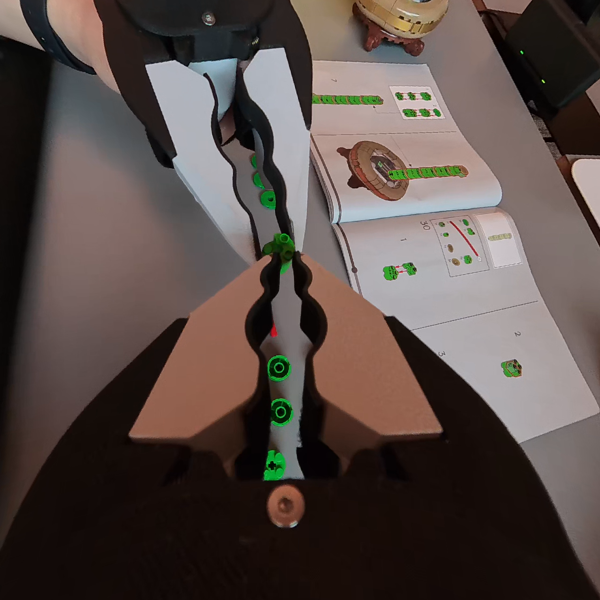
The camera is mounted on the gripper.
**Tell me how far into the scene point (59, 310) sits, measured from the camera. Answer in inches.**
7.8 in

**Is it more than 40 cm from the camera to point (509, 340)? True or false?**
False

